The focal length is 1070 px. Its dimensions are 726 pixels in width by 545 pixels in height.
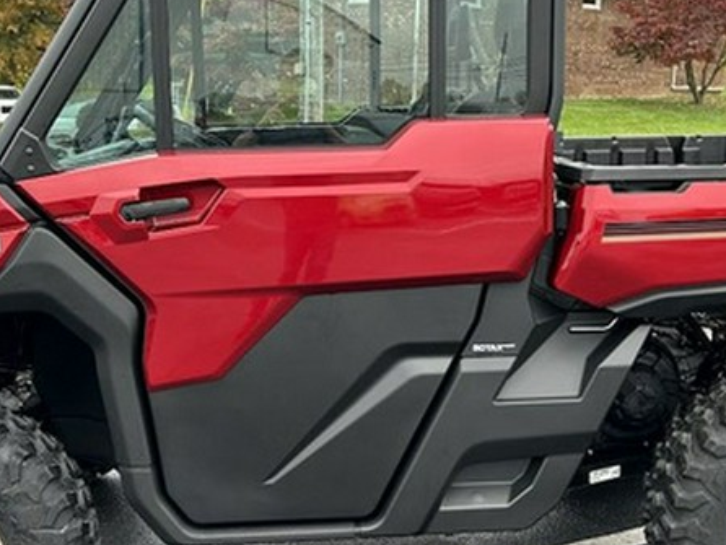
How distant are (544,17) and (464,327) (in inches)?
33.6

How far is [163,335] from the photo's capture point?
2.82 meters

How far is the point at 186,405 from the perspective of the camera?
113 inches

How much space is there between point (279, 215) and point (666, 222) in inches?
41.0

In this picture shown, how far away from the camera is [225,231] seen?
108 inches

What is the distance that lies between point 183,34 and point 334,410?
107 cm

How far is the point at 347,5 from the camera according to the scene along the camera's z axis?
2.77m

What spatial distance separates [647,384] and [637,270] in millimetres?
1051

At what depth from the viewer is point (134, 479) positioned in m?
2.91

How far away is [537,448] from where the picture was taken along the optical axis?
2.98 meters

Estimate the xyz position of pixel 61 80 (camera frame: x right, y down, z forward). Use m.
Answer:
(-0.77, -0.49, 2.73)

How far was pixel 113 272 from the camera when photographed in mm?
2785

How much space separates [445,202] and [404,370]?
48 centimetres

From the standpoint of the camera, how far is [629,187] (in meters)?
2.90

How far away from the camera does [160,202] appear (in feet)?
8.96

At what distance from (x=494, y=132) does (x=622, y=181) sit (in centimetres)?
39

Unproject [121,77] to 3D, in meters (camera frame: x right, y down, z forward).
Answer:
(-0.62, -0.50, 2.74)

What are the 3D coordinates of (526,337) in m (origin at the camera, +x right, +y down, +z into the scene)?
(0.45, 0.18, 2.96)
